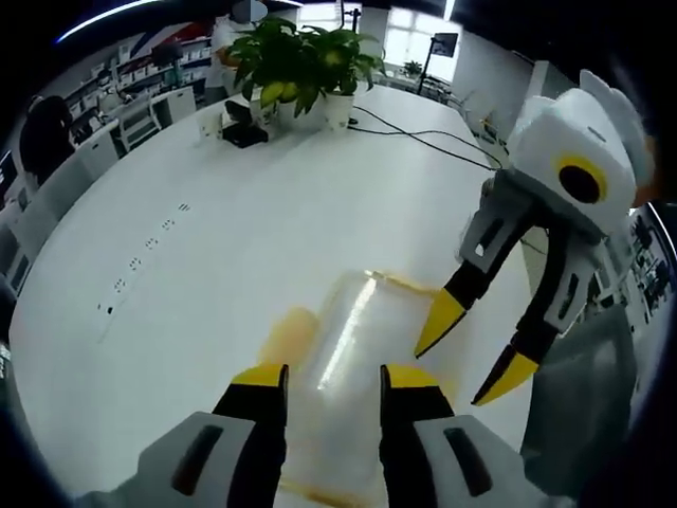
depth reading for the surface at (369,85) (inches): 17.1
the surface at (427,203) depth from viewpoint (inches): 14.3
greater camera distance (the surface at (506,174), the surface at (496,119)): surface at (496,119)
